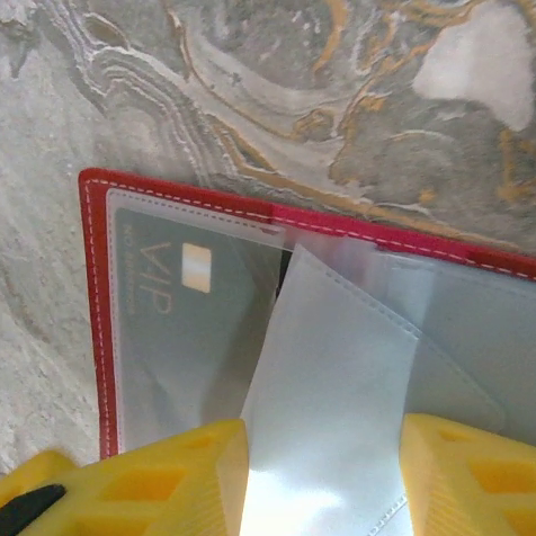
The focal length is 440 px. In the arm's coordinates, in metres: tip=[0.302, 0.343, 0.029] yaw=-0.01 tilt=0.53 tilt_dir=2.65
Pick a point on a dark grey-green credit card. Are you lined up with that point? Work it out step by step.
Dark grey-green credit card: at (185, 338)
Spot straight below the gripper: (343, 417)
Gap right in the image ~ -0.050 m
Gap up in the image ~ 0.010 m
Image right, in the arm's axes = (cos(yaw), sin(yaw)) = (cos(-0.01), sin(-0.01)) = (1.000, -0.010)
Image up, in the arm's axes = (-sin(yaw), cos(yaw)) = (0.010, 1.000)
Move = gap right * image right + gap up * image up = -0.050 * (1.000, -0.010) + 0.010 * (0.010, 1.000) = (-0.050, 0.011) m
Target = tip + move = (0.302, 0.343) + (-0.050, 0.011) = (0.252, 0.354) m
Distance to move = sqrt((-0.050)**2 + 0.011**2) = 0.051 m
Lined up (within 0.02 m)? 0.051 >= 0.02, so no
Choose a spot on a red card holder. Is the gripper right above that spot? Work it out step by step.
Red card holder: at (92, 282)
Spot straight below the gripper: (343, 417)
Gap right in the image ~ -0.086 m
Gap up in the image ~ 0.024 m
Image right, in the arm's axes = (cos(yaw), sin(yaw)) = (cos(-0.01), sin(-0.01)) = (1.000, -0.010)
Image up, in the arm's axes = (-sin(yaw), cos(yaw)) = (0.010, 1.000)
Move = gap right * image right + gap up * image up = -0.086 * (1.000, -0.010) + 0.024 * (0.010, 1.000) = (-0.086, 0.025) m
Target = tip + move = (0.302, 0.343) + (-0.086, 0.025) = (0.216, 0.368) m
Distance to move = sqrt((-0.086)**2 + 0.025**2) = 0.090 m
Lined up (within 0.02 m)? 0.090 >= 0.02, so no
